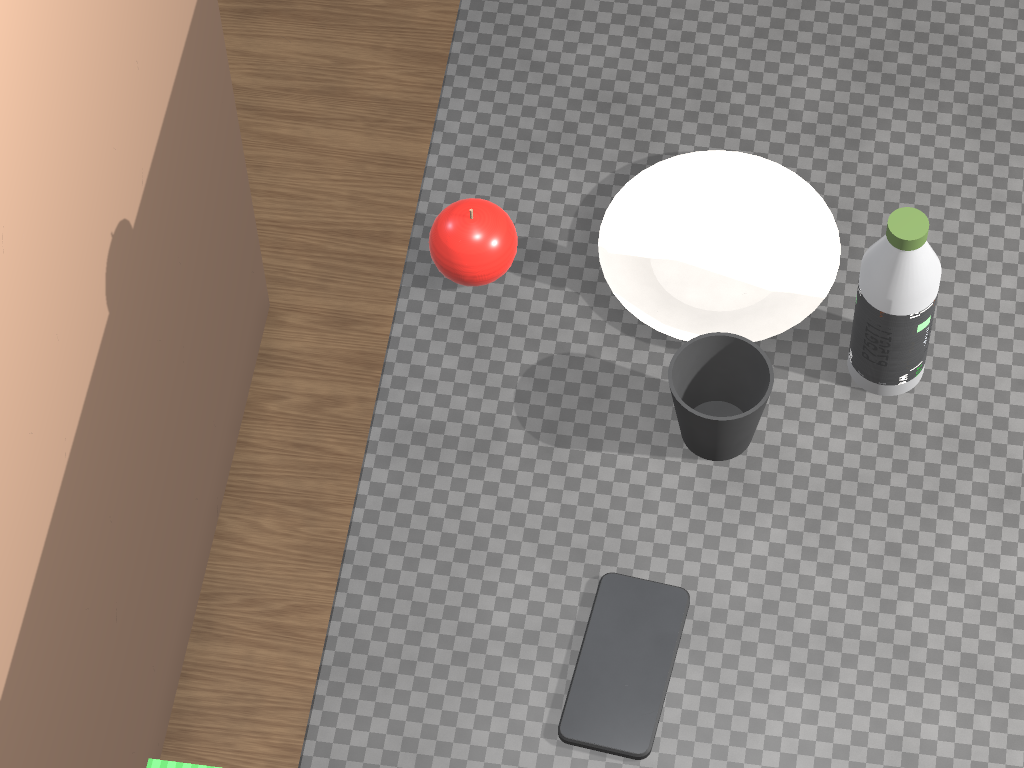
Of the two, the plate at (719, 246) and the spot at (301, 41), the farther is the spot at (301, 41).
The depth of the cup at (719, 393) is 6.9 ft.
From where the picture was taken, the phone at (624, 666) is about 6.5 ft away.
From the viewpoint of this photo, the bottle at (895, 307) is 6.6 ft away.
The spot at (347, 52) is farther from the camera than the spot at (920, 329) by 4.1 ft.
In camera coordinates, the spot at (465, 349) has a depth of 7.0 ft.
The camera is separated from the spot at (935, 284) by 6.6 ft.
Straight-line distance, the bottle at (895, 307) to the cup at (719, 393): 0.5 ft.
